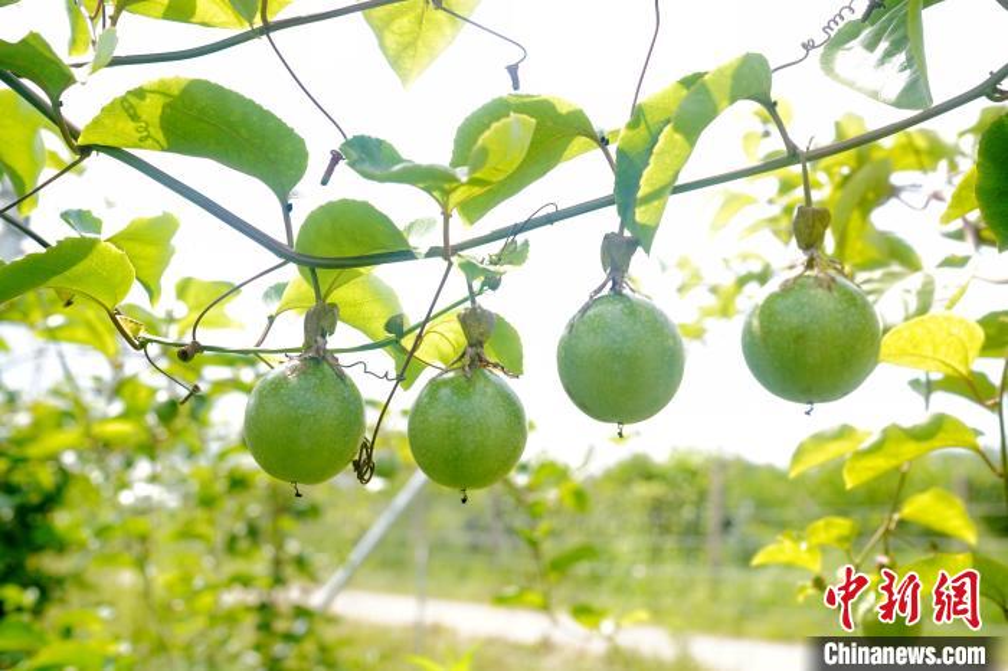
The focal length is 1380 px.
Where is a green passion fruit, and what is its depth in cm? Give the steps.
Pixel: (812, 339)
Edge pixels: (746, 363), (876, 314)
Size in pixels = sqrt((876 - 746)^2 + (363 - 314)^2) = 139 px
True size: about 6.2 cm
Distance from the camera = focal length * true size / size in pixels = 1380 * 6.2 / 139 = 61.6 cm
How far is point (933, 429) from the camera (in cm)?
86.0
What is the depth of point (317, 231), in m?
0.649
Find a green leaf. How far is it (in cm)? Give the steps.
Pixel: (203, 130)
Edge pixels: (105, 107), (307, 156)
Size in pixels = sqrt((307 - 105)^2 + (156 - 107)^2) = 208 px
True size: about 9.9 cm
Distance from the camera = focal length * true size / size in pixels = 1380 * 9.9 / 208 = 65.7 cm
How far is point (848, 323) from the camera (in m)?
0.615
